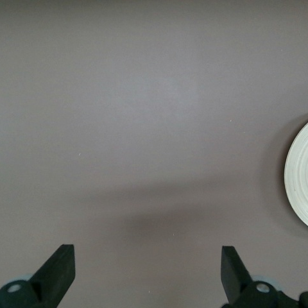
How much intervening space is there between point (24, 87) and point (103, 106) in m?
0.18

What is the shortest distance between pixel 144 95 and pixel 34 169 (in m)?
0.30

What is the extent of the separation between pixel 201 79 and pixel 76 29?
0.957ft

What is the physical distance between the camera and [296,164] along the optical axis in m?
0.53

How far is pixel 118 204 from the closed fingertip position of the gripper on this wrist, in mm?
413

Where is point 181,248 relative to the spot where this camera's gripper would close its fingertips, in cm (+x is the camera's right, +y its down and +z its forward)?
(6.8, 15.3, 40.5)

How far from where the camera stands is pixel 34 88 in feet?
1.82

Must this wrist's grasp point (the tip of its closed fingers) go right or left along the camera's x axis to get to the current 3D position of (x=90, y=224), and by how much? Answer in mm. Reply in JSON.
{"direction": "left", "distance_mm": 141}

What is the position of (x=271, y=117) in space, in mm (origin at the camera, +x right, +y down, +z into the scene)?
(261, -80, 539)

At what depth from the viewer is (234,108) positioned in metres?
0.54

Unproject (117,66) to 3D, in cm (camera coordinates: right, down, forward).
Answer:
(-7.8, -19.0, 54.3)

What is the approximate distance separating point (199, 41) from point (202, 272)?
1.707 feet

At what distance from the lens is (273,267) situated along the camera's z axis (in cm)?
56.5

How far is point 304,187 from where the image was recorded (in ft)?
1.74

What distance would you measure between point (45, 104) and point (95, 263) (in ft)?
1.25

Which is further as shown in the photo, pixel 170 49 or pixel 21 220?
pixel 21 220

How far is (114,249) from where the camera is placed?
1.888 ft

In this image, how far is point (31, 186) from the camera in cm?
57.2

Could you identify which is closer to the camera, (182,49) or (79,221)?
(182,49)

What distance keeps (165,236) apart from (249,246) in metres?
0.20

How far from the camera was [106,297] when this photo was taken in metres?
0.58

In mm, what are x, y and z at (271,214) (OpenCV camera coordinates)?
(271, 139, 556)

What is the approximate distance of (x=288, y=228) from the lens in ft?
1.83

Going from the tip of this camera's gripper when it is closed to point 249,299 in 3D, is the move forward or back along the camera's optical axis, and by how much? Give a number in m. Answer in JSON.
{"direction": "back", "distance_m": 0.069}

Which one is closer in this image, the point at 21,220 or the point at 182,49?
the point at 182,49
